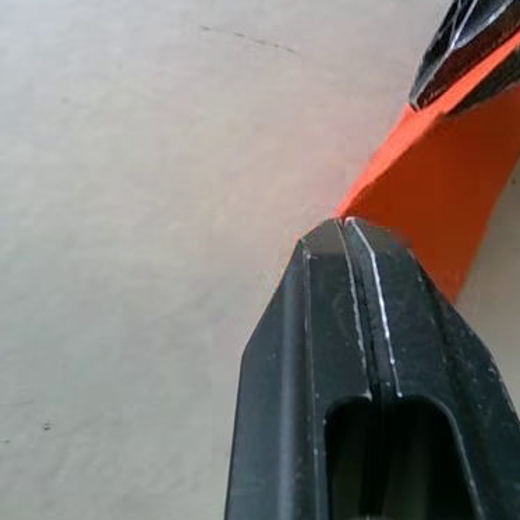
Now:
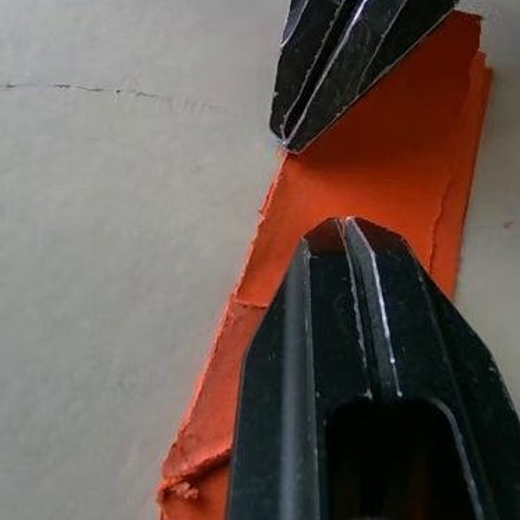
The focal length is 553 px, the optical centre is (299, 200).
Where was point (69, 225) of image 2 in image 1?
[240, 119]
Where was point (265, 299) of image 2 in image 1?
[360, 188]
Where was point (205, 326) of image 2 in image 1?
[321, 195]
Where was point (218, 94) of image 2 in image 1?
[340, 61]
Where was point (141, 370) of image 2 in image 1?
[281, 210]
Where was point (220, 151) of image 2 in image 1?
[339, 96]
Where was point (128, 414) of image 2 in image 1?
[272, 232]
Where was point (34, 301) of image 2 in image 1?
[217, 158]
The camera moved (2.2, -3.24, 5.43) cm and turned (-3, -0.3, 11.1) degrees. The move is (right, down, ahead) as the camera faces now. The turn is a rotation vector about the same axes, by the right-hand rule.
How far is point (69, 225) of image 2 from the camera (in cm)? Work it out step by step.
In image 1: (240, 119)
Lens distortion: small
Without the rotation = (240, 119) rotated by (3, 0.3, -11.1) degrees = (225, 102)
Shift in x = 225 - 69 = 156 px
Pixels from centre = 225 - 299 = -74 px
Depth = (focal length * move right - pixels from centre * move ahead) / shift = (553 * 2.2 - (-74) * 5.43) / 156 = (1216.6 - (-401.82)) / 156 = 1618.42 / 156 = 10.4 cm
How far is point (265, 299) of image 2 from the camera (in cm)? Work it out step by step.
In image 1: (360, 188)
Lens distortion: small
Without the rotation = (360, 188) rotated by (3, 0.3, -11.1) degrees = (357, 147)
Shift in y = 147 - 299 = -152 px
Pixels from centre = 147 - 200 = -53 px
Depth = (focal length * move down - pixels from centre * move ahead) / shift = (553 * (-3.24) - (-53) * 5.43) / (-152) = (-1791.72 - (-287.79)) / (-152) = -1503.93 / (-152) = 9.9 cm
